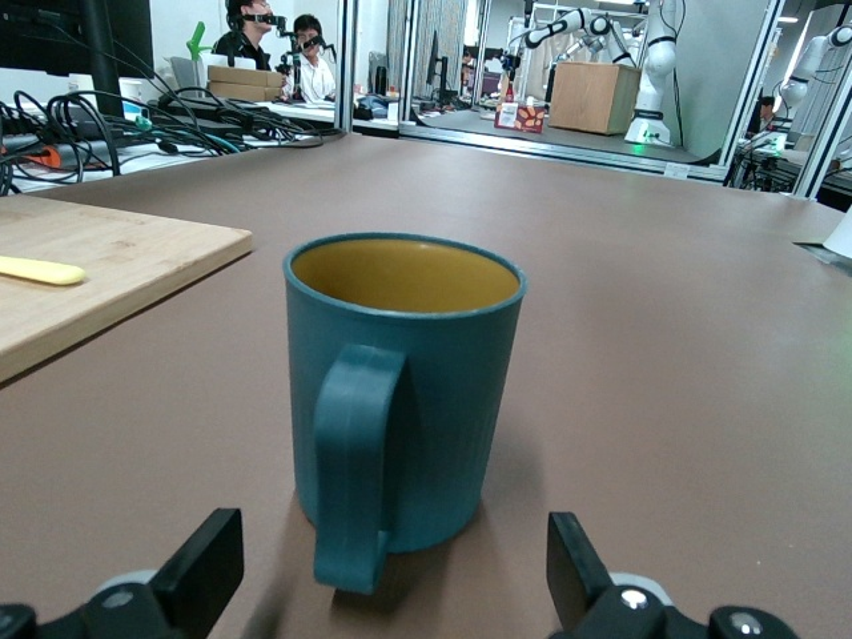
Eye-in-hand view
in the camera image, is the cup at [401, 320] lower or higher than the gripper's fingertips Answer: higher
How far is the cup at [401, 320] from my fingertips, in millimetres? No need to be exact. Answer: 68
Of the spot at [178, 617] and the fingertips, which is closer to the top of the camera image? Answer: the fingertips
